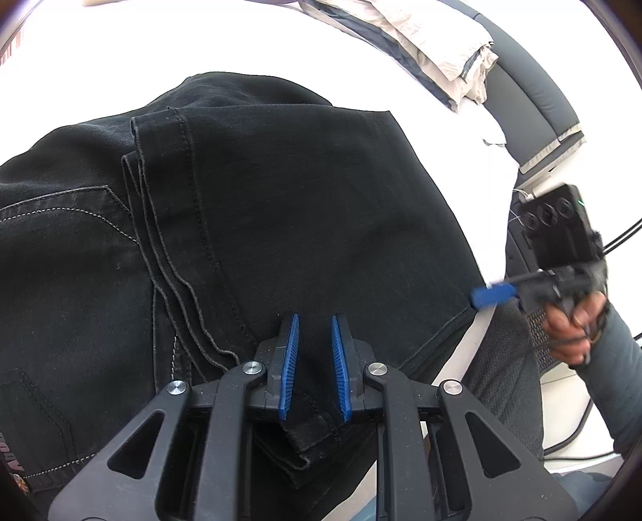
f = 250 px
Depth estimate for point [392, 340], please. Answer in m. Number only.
0.157
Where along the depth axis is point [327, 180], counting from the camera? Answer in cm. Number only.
17.8
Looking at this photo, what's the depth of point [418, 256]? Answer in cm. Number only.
20.1
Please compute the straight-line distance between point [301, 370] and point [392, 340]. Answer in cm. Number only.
6.6
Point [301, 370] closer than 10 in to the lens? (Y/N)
Y
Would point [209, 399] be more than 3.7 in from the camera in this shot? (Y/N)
N
